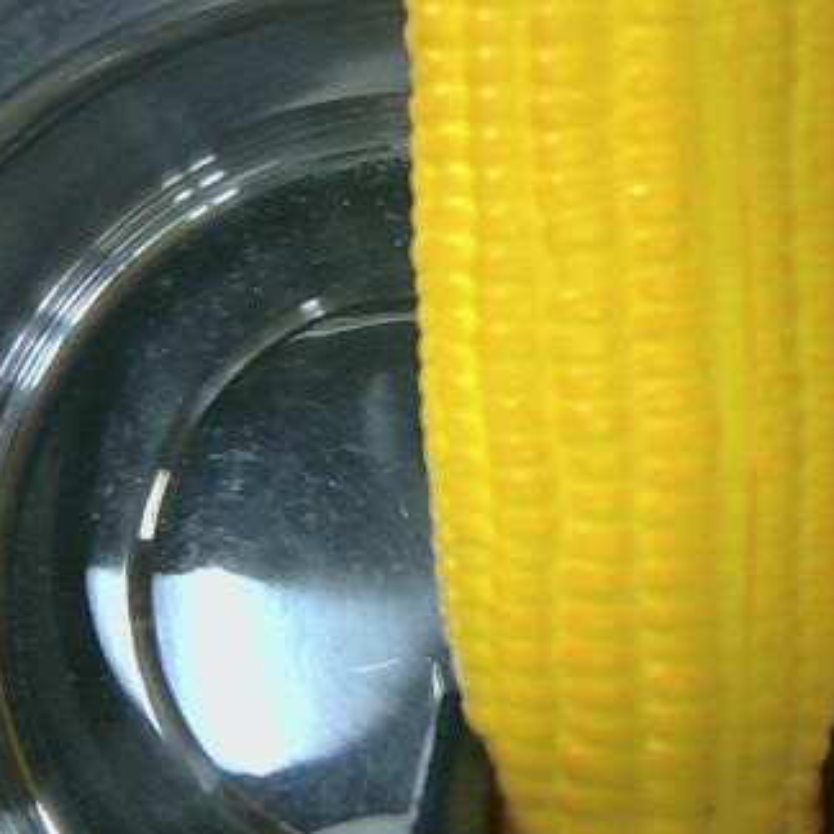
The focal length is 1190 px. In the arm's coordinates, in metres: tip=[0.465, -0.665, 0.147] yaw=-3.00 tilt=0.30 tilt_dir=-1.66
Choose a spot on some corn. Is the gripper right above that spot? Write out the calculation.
Corn: at (635, 39)
Going straight down, the gripper lands at: (645, 761)
Offset right in the picture ≈ -0.006 m
Offset up in the picture ≈ 0.079 m
Picture right, in the arm's axes = (cos(yaw), sin(yaw)) = (cos(-3.00), sin(-3.00)) = (-0.990, -0.141)
Picture up, in the arm's axes = (-sin(yaw), cos(yaw)) = (0.141, -0.990)
Move = offset right × picture right + offset up × picture up = -0.006 × (-0.990, -0.141) + 0.079 × (0.141, -0.990) = (0.017, -0.077) m
Goal = tip + move = (0.465, -0.665) + (0.017, -0.077) = (0.482, -0.742) m
Length of the move = √(0.017² + (-0.077)²) = 0.079 m
Lined up (within 0.02 m)? 0.079 ≥ 0.02, so no
